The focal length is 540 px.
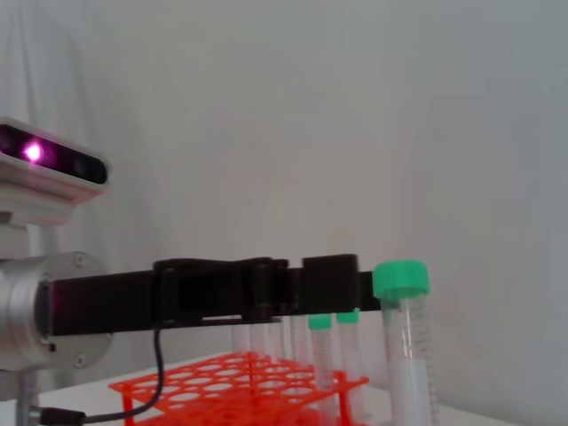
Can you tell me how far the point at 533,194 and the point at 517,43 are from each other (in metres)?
0.146

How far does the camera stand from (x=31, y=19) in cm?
136.7

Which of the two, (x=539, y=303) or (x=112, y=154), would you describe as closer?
(x=539, y=303)

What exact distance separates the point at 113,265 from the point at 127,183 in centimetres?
19.3

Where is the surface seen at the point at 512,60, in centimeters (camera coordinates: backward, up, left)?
(-52.3, 14.8, -21.4)

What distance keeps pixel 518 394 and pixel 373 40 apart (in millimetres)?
424

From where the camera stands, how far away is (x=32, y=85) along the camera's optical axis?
1.368 metres

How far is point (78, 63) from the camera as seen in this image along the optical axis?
127.1cm

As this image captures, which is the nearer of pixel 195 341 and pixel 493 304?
pixel 493 304

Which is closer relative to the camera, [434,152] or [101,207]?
[434,152]

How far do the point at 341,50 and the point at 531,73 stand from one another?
0.827ft

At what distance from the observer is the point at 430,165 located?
600mm

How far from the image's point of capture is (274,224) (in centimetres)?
79.8

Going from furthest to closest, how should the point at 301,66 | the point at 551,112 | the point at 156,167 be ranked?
the point at 156,167 > the point at 301,66 > the point at 551,112

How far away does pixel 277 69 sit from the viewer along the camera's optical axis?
776 mm

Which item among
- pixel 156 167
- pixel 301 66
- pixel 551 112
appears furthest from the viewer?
pixel 156 167

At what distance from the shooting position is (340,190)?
2.294 ft

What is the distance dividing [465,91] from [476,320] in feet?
0.791

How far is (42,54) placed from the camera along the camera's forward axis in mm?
1366

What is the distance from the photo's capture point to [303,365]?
0.579m

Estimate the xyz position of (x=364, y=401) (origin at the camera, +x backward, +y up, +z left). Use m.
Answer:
(-0.632, -0.219, -0.087)

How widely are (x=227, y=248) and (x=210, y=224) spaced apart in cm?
6.0

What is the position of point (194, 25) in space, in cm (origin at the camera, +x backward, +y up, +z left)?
(-91.8, 32.1, 16.1)
